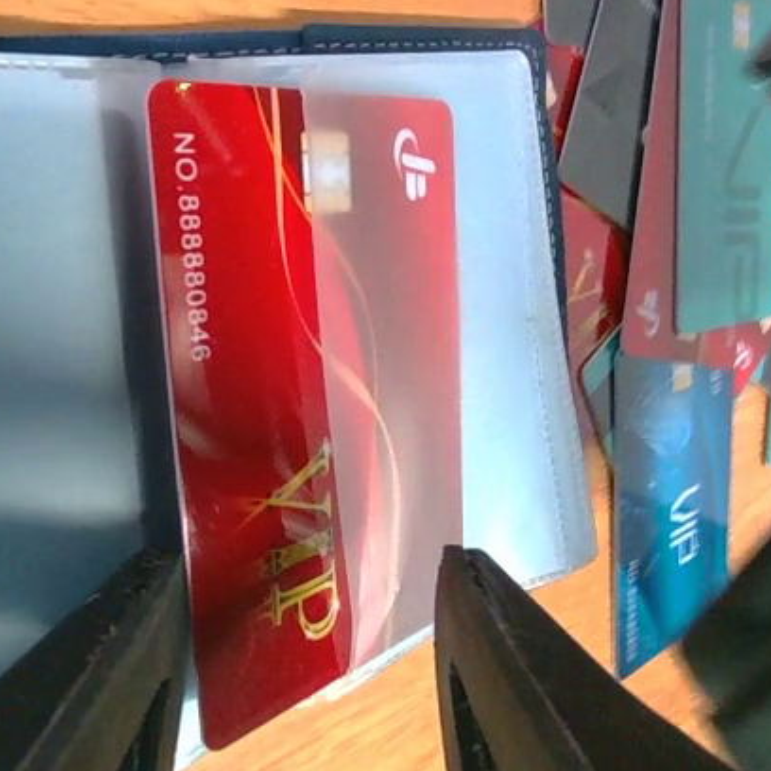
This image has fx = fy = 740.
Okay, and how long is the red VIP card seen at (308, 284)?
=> Probably 8.4 cm.
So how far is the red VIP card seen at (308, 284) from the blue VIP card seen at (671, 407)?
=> Looks like 12.4 cm.
